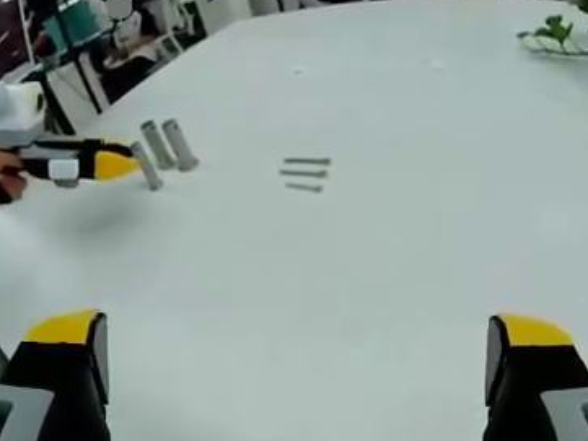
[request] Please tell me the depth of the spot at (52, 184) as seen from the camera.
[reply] Depth: 19.3 inches.
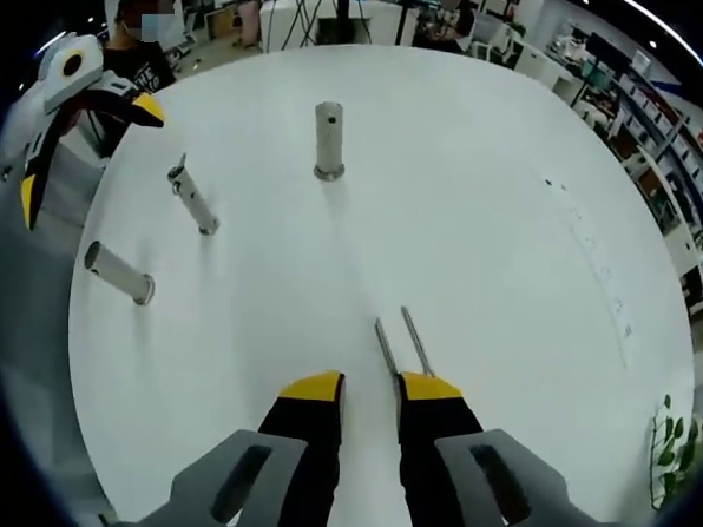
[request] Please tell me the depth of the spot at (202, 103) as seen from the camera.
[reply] Depth: 10.6 inches.
